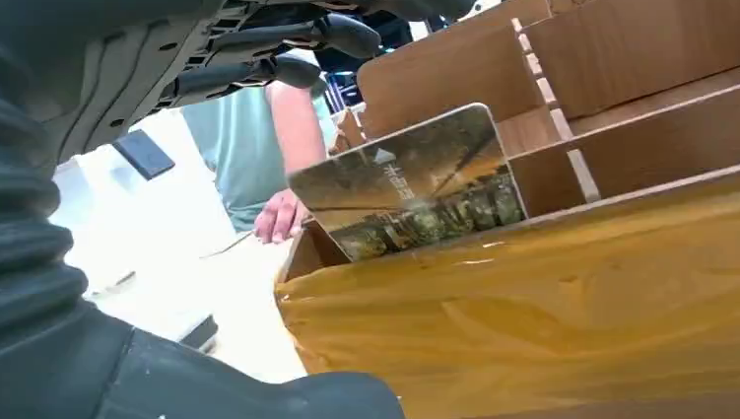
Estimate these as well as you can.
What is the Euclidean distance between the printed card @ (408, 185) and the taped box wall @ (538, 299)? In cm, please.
4.5 centimeters.
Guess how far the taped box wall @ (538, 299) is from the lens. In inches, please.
4.3 inches.
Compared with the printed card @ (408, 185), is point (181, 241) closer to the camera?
No.
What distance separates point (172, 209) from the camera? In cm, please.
63.2 centimeters.
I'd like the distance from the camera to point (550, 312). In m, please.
0.110 meters.
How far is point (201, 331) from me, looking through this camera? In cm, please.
28.4 centimeters.
